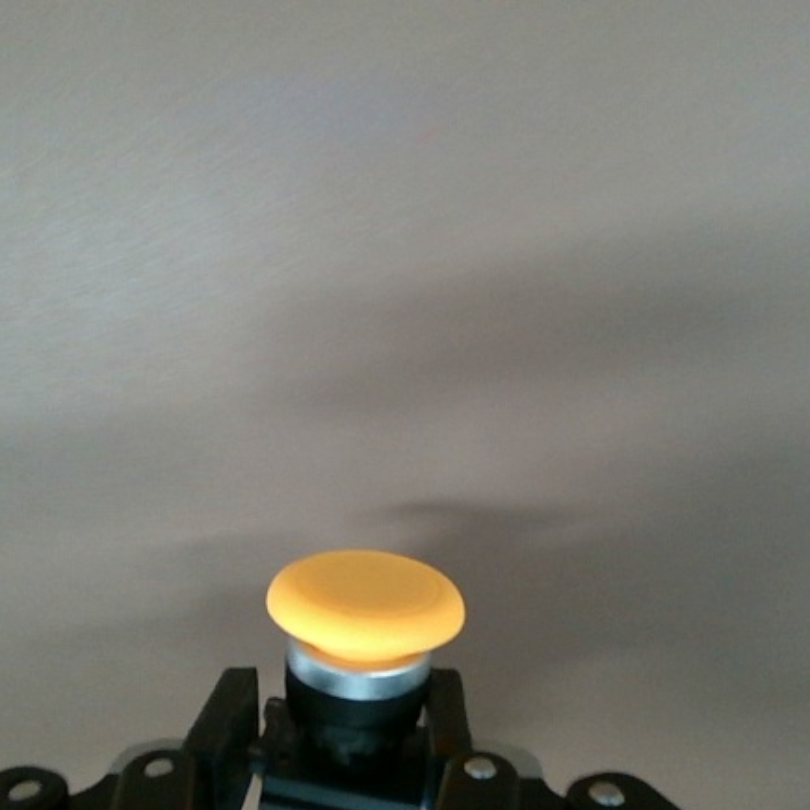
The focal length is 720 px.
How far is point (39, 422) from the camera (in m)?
0.203
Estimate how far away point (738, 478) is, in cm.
19.9
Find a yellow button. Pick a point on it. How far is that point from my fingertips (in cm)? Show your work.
Where the fingertips would meet: at (343, 710), depth ≈ 16.4 cm
Yellow button: at (372, 608), depth ≈ 14.0 cm
Ahead = object depth - fingertip depth = 14.0 - 16.4 = -2.4 cm
Right of the fingertips ≈ 0.7 cm
Down from the fingertips ≈ -2.9 cm
Total distance = √(ahead² + right² + down²) = √((-2.4)² + 0.7² + (-2.9)²) = 3.8 cm
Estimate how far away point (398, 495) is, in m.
0.204
